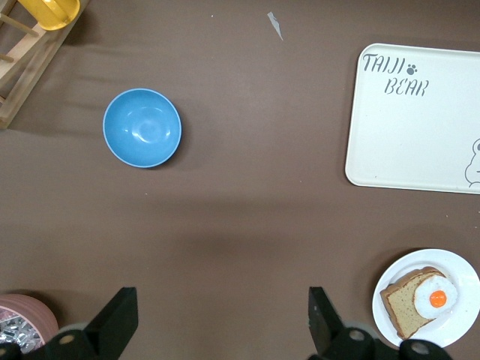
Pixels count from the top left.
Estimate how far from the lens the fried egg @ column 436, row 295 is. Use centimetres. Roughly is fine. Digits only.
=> 57
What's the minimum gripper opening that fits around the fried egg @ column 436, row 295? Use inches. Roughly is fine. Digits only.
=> 3
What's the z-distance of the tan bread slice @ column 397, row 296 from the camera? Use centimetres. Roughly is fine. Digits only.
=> 57
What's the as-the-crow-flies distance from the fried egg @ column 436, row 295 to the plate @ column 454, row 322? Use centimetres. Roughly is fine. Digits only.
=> 9
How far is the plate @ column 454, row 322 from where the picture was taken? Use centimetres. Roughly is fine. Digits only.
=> 60
